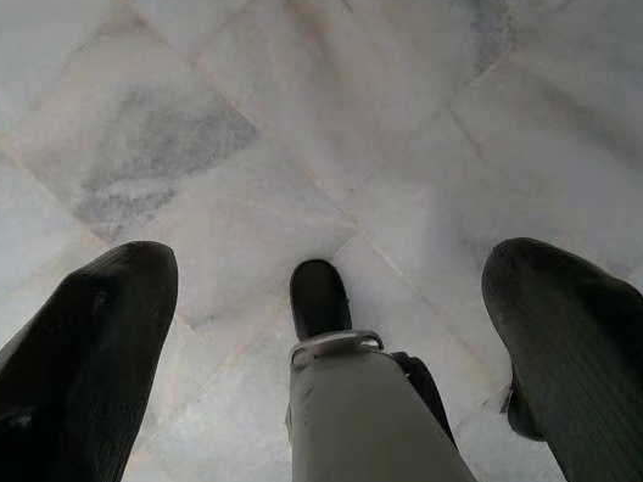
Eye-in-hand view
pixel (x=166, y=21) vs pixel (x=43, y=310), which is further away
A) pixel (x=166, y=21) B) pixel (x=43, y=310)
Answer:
A) pixel (x=166, y=21)
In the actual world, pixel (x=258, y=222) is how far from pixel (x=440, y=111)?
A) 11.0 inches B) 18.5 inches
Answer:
A) 11.0 inches
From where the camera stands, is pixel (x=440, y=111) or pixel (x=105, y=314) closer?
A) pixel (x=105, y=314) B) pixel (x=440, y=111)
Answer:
A) pixel (x=105, y=314)
